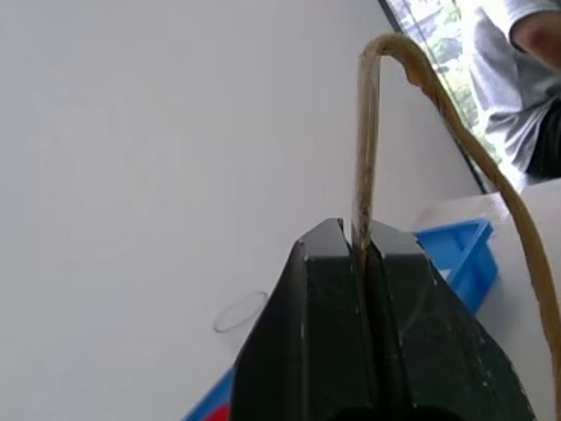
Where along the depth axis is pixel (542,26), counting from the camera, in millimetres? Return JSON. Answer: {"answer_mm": 1156}
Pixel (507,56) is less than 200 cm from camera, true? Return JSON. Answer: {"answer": true}
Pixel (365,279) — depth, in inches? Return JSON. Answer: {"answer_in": 3.1}
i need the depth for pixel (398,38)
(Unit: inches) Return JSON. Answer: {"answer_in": 3.7}
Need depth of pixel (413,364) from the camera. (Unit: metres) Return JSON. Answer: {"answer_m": 0.062}
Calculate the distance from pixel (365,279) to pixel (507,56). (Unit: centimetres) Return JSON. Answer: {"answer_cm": 144.5}
